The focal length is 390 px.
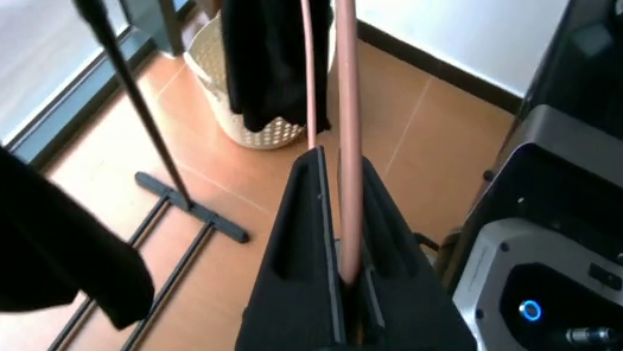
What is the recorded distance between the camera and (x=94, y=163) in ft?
4.078

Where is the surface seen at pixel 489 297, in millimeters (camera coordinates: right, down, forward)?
(141, 97, 307)

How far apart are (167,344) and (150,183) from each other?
0.487m

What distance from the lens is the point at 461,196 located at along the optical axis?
134.8cm

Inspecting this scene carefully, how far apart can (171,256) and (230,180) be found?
304 mm

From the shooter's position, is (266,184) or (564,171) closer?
(564,171)

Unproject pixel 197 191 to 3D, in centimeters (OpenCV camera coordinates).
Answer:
(-37.4, 5.3, 124.7)

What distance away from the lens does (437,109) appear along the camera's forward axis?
1506 millimetres

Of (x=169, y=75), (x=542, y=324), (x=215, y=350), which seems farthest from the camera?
(x=169, y=75)

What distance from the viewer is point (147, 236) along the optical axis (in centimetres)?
115.8

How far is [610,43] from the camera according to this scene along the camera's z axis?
1.343ft

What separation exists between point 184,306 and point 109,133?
65.0cm

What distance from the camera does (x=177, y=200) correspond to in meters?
1.193

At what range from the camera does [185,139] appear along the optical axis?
1330 mm

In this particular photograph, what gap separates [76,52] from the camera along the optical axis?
1302 millimetres

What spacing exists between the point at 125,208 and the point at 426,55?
122.1 centimetres

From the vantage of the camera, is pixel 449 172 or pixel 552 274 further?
pixel 449 172

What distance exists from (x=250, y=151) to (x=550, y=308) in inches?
43.44

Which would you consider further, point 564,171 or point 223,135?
point 223,135

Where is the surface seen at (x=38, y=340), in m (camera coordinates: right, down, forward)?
(-0.733, 0.444, 1.000)

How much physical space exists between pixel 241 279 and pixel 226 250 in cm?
10.0

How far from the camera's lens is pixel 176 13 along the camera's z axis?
1467mm

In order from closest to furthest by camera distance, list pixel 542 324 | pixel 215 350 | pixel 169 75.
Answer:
pixel 542 324, pixel 215 350, pixel 169 75
